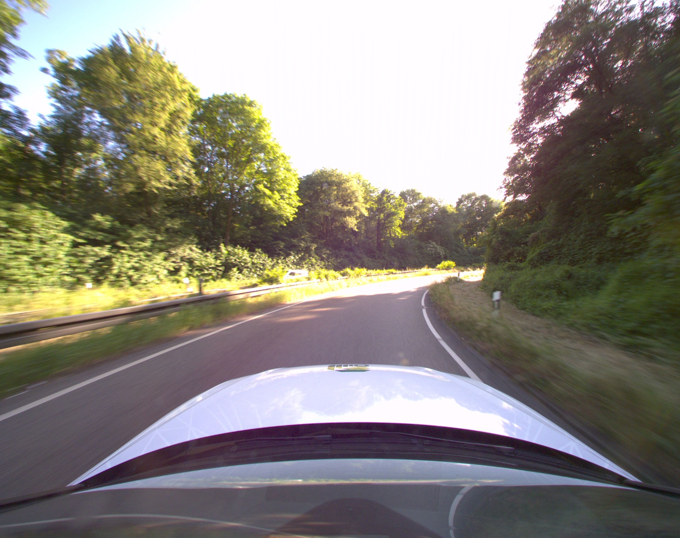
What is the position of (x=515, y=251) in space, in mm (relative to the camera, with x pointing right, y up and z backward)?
(15362, 1412, -22873)

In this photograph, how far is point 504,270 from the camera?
15995 mm

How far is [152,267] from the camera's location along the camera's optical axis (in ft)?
60.2

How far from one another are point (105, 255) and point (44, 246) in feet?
8.84

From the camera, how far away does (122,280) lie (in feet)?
54.3

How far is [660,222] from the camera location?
17.7 feet

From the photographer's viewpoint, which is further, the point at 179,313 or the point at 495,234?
the point at 495,234

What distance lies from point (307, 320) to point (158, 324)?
3493 millimetres

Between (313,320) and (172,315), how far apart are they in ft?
11.3

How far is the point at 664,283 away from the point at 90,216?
27.9 m

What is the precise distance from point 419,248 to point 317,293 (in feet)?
166

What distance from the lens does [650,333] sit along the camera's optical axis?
5109 millimetres

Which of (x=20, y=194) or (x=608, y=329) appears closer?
(x=608, y=329)

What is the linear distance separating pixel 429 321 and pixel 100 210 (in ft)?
77.6

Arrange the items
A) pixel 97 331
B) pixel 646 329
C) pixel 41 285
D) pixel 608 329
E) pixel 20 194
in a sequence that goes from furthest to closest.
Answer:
pixel 20 194 → pixel 41 285 → pixel 608 329 → pixel 646 329 → pixel 97 331

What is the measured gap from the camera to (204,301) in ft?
23.6

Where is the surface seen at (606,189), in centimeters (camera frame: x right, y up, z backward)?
(1162, 344, -1131)

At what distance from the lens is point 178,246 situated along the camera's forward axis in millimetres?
20966

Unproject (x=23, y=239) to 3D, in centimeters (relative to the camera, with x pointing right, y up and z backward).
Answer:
(-1670, 142, -1322)

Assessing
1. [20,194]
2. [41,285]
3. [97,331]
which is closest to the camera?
[97,331]

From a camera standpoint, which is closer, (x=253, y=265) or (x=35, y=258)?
(x=35, y=258)

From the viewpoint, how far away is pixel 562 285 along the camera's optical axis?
9253 mm

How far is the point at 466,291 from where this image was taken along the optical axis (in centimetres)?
1597
